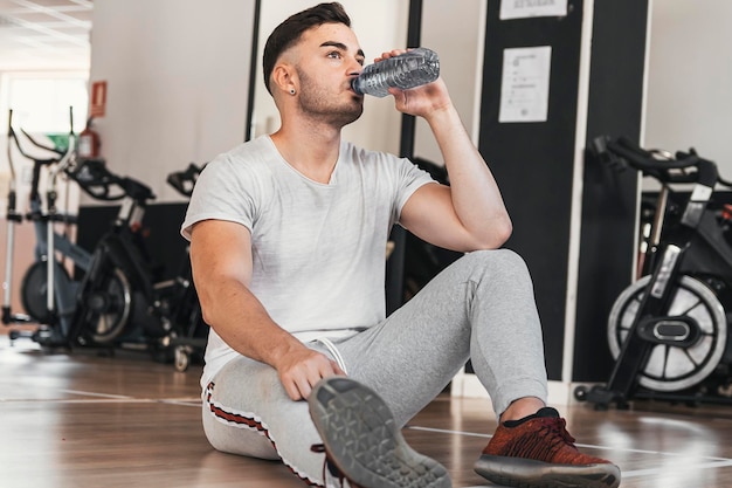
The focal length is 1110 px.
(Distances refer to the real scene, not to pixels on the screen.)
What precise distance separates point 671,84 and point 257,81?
1841mm

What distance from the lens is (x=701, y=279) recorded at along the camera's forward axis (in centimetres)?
399

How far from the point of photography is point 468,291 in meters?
1.73

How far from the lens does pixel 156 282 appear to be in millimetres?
5836

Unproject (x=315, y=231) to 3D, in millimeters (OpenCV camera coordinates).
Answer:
(-85, -22, 1859)

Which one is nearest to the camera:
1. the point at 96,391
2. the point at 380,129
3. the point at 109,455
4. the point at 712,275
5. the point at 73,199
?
the point at 109,455

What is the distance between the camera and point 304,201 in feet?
6.11

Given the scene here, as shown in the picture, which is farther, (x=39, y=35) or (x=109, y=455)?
(x=39, y=35)

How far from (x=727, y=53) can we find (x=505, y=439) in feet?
12.0

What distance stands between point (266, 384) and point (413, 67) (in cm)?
60

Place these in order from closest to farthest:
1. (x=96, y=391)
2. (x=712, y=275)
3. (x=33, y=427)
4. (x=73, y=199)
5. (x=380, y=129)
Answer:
(x=33, y=427), (x=96, y=391), (x=712, y=275), (x=380, y=129), (x=73, y=199)

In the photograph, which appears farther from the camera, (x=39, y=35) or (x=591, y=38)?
(x=39, y=35)

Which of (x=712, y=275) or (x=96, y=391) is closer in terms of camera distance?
(x=96, y=391)

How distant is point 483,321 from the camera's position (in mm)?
1676

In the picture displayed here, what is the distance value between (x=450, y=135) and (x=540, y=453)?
25.4 inches

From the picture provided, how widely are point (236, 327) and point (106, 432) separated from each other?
2.36ft

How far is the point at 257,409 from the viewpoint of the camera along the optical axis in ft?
5.23

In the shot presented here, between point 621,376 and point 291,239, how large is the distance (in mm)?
2289

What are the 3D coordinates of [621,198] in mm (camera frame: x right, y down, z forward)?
(956, -171, 4160)

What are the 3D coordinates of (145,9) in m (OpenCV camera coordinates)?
(-1.32, -1.40, 6.66)

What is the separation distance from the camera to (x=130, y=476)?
1587 millimetres

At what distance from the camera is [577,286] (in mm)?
3979

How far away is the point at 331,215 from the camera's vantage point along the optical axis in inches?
74.3
